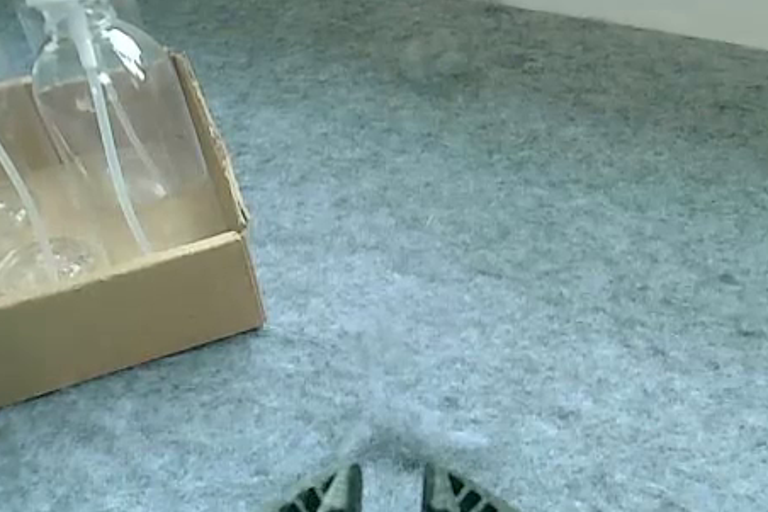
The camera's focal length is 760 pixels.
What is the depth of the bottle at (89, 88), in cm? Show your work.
True size ≈ 4.1 cm
Endpoints: (38, 106), (172, 61)
Size in the image = √((172 - 38)² + (106 - 61)²) = 141 px
Depth = focal length · true size / size in the image = 760 · 4.1 / 141 = 22.1 cm
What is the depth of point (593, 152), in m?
0.334
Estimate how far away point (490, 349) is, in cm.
25.6
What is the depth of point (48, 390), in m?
0.249
